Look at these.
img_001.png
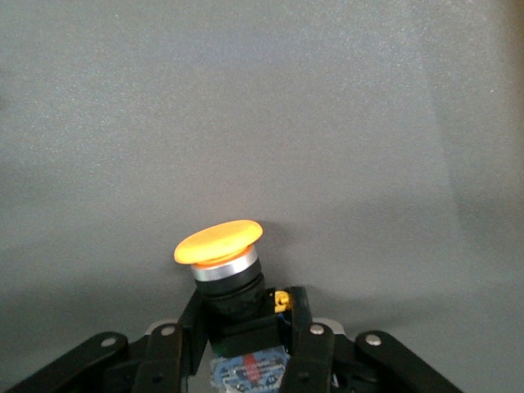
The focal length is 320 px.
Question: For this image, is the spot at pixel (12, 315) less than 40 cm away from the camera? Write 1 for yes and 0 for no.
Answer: 1

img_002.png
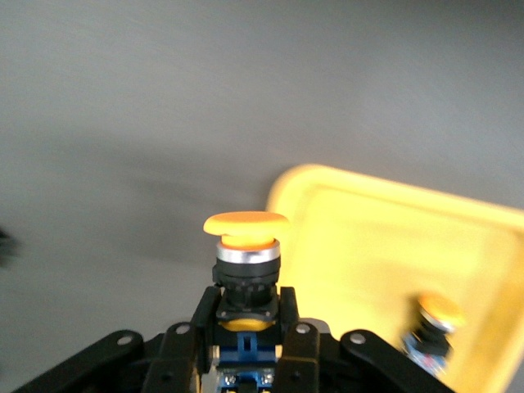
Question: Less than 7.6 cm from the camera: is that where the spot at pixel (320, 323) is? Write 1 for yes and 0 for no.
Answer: 0

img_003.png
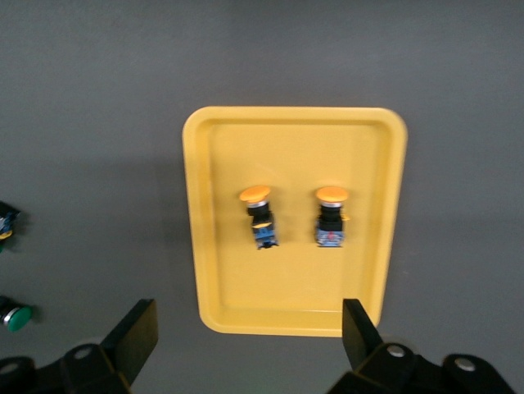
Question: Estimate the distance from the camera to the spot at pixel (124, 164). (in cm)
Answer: 43.6 cm.

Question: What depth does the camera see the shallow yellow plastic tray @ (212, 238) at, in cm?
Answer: 45.6 cm.

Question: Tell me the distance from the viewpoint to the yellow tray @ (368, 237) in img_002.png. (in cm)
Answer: 31.0 cm.

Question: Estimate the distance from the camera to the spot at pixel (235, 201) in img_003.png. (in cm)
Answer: 44.2 cm.

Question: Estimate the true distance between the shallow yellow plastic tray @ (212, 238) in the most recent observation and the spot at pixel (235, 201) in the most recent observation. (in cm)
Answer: 6.5 cm.

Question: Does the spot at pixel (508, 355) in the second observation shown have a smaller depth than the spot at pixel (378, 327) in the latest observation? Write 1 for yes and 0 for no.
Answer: 1

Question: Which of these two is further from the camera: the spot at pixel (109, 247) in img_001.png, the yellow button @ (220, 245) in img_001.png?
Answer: The spot at pixel (109, 247) in img_001.png.

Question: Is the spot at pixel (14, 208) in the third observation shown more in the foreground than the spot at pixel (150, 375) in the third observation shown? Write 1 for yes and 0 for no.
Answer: 1

